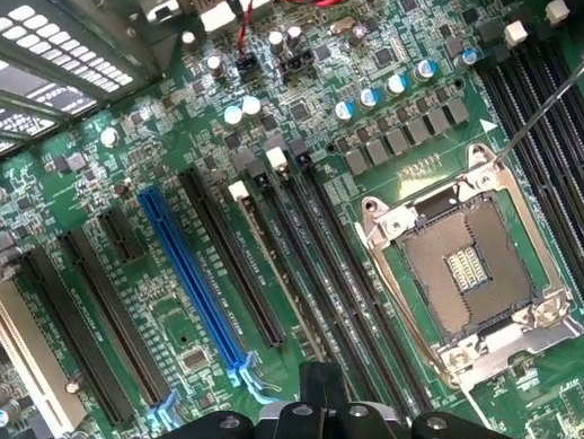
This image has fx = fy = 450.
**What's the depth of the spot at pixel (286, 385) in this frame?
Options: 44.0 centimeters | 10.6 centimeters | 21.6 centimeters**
21.6 centimeters

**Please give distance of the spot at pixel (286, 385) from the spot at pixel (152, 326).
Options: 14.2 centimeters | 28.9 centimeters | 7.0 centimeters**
7.0 centimeters

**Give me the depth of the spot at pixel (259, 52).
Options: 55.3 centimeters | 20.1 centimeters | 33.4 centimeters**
20.1 centimeters

